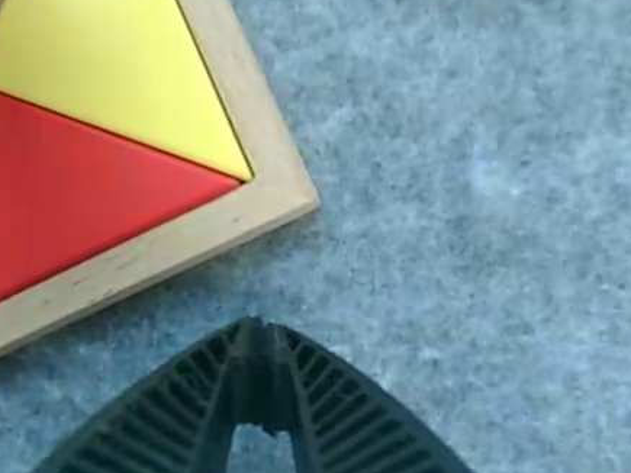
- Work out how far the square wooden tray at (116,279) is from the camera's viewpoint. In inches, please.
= 5.3
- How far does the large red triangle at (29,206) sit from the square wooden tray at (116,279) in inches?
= 1.0
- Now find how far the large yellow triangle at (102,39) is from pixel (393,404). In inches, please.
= 3.8
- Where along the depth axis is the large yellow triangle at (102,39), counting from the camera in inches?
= 5.5
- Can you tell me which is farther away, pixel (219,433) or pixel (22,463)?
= pixel (22,463)
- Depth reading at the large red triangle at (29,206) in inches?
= 5.4
